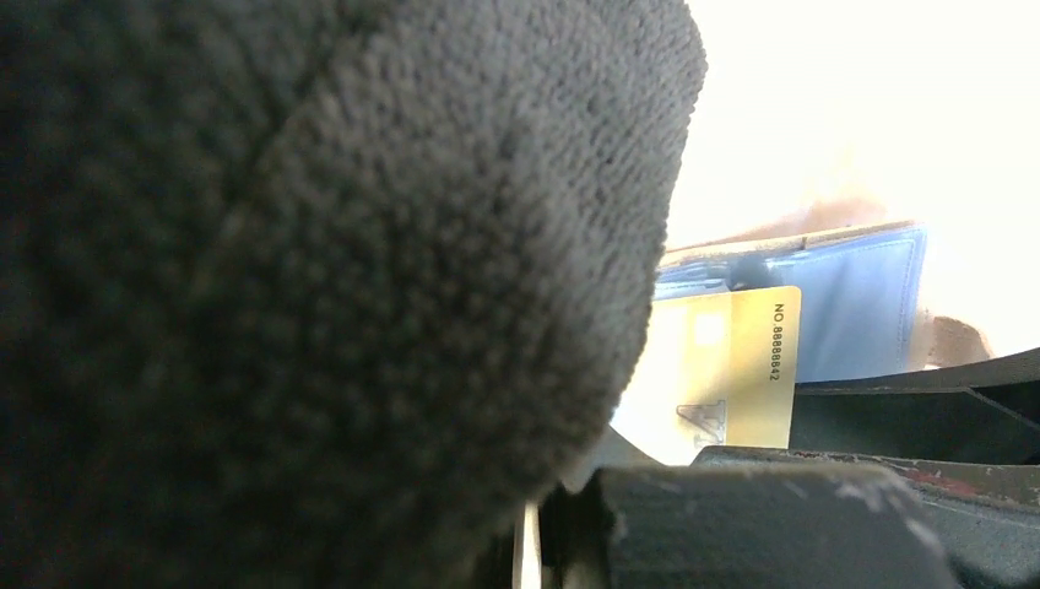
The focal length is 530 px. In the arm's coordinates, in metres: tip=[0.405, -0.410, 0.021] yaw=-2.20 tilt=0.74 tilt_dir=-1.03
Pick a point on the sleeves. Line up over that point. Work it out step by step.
Sleeves: pixel (848, 296)
Where the gripper would land: (525, 359)
Gap right in the picture ~ 0.112 m
Gap up in the picture ~ 0.013 m
Picture right, in the arm's axes = (cos(yaw), sin(yaw)) = (cos(-2.20), sin(-2.20)) = (-0.589, -0.808)
Picture up, in the arm's axes = (-sin(yaw), cos(yaw)) = (0.808, -0.589)
Move = gap right * picture right + gap up * picture up = 0.112 * (-0.589, -0.808) + 0.013 * (0.808, -0.589) = (-0.055, -0.098) m
Target = tip + move = (0.405, -0.410) + (-0.055, -0.098) = (0.350, -0.508) m
Length of the move = sqrt((-0.055)**2 + (-0.098)**2) = 0.112 m
Already lined up (within 0.02 m)? 0.112 >= 0.02, so no
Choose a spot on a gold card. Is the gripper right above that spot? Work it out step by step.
Gold card: pixel (736, 369)
Where the gripper would land: (525, 359)
Gap right in the picture ~ 0.064 m
Gap up in the picture ~ -0.006 m
Picture right, in the arm's axes = (cos(yaw), sin(yaw)) = (cos(-2.20), sin(-2.20)) = (-0.589, -0.808)
Picture up, in the arm's axes = (-sin(yaw), cos(yaw)) = (0.808, -0.589)
Move = gap right * picture right + gap up * picture up = 0.064 * (-0.589, -0.808) + (-0.006) * (0.808, -0.589) = (-0.043, -0.048) m
Target = tip + move = (0.405, -0.410) + (-0.043, -0.048) = (0.362, -0.458) m
Length of the move = sqrt((-0.043)**2 + (-0.048)**2) = 0.064 m
Lined up (within 0.02 m)? 0.064 >= 0.02, so no
